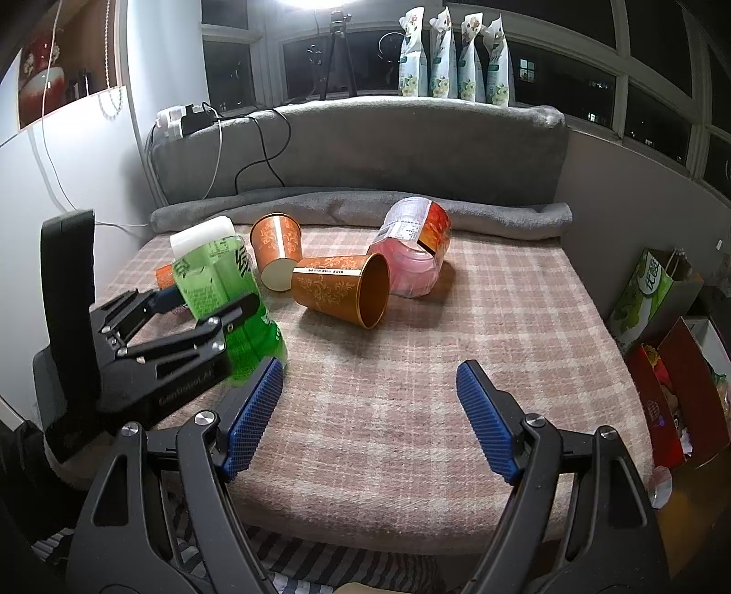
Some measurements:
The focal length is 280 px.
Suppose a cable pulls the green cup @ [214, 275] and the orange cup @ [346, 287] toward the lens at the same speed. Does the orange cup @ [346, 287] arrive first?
No
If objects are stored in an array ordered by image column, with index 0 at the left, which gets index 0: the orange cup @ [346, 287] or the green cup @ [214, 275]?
The green cup
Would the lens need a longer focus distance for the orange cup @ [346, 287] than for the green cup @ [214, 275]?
Yes
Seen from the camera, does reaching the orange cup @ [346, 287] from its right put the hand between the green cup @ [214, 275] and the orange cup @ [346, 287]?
No
